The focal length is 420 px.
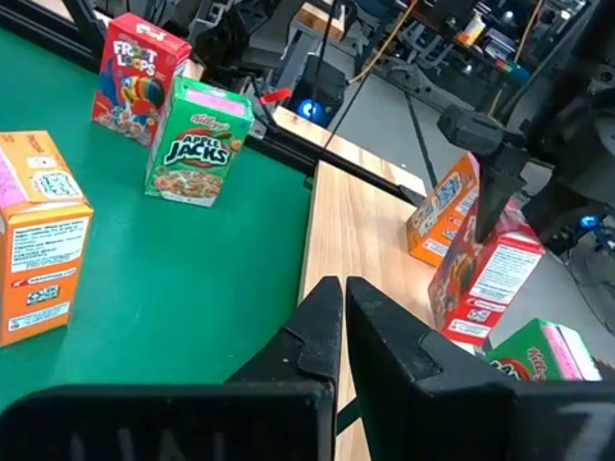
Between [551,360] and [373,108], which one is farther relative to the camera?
[373,108]

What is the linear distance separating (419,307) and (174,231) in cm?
26.2

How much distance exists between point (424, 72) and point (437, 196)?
4.371 metres

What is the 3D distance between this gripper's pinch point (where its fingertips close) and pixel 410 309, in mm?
340

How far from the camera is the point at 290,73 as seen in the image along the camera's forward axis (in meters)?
1.820

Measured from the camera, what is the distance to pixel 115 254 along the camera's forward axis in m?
0.364

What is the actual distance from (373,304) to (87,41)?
1.956ft

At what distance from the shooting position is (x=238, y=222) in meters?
0.471

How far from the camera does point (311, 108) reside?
198.4 cm

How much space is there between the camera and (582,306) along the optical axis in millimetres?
2647

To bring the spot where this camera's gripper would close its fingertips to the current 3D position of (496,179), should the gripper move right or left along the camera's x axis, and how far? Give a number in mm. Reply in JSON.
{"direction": "right", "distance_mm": 132}

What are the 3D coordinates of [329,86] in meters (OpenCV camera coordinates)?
(0.106, -0.686, 1.988)

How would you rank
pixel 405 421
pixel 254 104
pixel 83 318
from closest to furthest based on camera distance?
pixel 405 421 < pixel 83 318 < pixel 254 104

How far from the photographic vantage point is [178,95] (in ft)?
1.189

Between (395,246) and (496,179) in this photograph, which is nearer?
(496,179)

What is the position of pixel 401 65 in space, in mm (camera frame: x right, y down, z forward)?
(996, -1744, 4411)

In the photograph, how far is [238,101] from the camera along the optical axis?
0.398 metres

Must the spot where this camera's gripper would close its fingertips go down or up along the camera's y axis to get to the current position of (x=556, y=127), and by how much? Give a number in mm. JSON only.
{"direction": "up", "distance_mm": 91}

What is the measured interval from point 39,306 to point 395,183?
587 mm

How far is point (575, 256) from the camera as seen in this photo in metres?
3.166

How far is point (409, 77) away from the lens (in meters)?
4.461

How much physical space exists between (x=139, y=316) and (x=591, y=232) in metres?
3.787

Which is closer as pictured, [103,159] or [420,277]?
[103,159]

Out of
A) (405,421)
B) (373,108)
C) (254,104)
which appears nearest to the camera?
(405,421)

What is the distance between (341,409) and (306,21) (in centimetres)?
141.4

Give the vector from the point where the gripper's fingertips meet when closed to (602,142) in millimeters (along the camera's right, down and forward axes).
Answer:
(172, -72, 147)

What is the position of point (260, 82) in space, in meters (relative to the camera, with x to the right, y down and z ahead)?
(-0.071, -0.223, 0.631)
